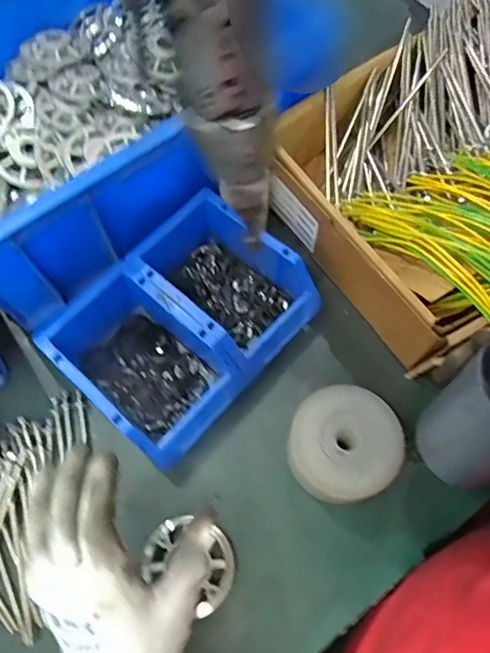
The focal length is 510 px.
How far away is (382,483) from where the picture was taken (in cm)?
39.1

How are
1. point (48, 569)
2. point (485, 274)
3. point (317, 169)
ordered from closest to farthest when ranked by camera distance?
point (48, 569), point (485, 274), point (317, 169)

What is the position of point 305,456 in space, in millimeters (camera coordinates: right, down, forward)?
(47, 102, 394)

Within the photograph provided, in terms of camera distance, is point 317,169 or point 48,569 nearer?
point 48,569

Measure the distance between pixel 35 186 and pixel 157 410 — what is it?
261 mm

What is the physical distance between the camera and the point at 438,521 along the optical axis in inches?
16.72

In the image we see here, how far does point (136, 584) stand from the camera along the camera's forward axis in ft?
0.979

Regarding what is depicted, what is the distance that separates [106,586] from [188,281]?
11.81 inches

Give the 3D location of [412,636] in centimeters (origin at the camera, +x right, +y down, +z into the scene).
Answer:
(8.9, 16.6, 27.0)

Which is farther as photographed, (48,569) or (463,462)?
(463,462)

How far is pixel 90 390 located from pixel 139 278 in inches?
4.20

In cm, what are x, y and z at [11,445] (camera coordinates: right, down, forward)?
(-20.9, 10.7, 45.3)

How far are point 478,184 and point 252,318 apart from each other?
23.9cm

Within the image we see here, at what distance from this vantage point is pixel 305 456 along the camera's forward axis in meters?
0.394

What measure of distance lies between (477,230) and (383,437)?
19.2 cm

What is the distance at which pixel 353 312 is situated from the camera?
1.657 feet

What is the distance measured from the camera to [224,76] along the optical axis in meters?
0.189

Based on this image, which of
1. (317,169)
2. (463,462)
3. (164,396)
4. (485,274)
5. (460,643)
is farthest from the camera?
(317,169)

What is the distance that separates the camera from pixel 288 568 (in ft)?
1.385

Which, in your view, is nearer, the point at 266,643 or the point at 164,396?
the point at 266,643

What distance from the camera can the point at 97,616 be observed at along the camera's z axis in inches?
11.26

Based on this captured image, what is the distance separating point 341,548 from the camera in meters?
0.424
